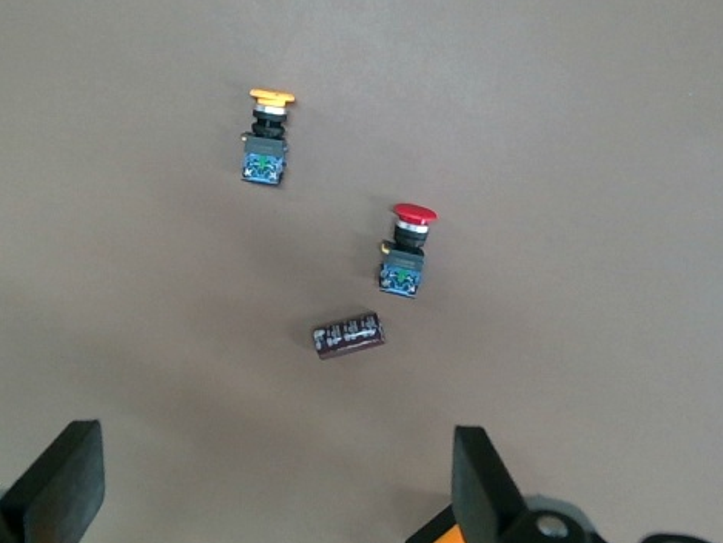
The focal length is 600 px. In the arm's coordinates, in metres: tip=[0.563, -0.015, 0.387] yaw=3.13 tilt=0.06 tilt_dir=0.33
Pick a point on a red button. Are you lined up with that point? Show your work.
Red button: at (413, 213)
Where the gripper would land: (331, 230)
Offset right in the image ≈ 0.072 m
Offset up in the image ≈ 0.018 m
Image right, in the arm's axes = (cos(yaw), sin(yaw)) = (cos(3.13), sin(3.13)) = (-1.000, 0.012)
Image up, in the arm's axes = (-sin(yaw), cos(yaw)) = (-0.012, -1.000)
Move = offset right × image right + offset up × image up = 0.072 × (-1.000, 0.012) + 0.018 × (-0.012, -1.000) = (-0.072, -0.017) m
New position = tip + move = (0.563, -0.015) + (-0.072, -0.017) = (0.491, -0.032) m
Length of the move = √((-0.072)² + (-0.017)²) = 0.074 m
Lined up (within 0.02 m)? 0.074 ≥ 0.02, so no
